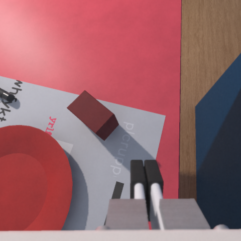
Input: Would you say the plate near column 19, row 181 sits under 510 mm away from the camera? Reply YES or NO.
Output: YES
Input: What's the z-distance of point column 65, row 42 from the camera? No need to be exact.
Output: ~354 mm
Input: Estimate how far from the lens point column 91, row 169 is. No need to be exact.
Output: ~264 mm
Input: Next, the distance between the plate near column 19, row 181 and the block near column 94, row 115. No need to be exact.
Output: ~169 mm
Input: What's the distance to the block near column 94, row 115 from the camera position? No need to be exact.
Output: ~232 mm
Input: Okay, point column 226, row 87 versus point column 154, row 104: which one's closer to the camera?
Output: point column 154, row 104
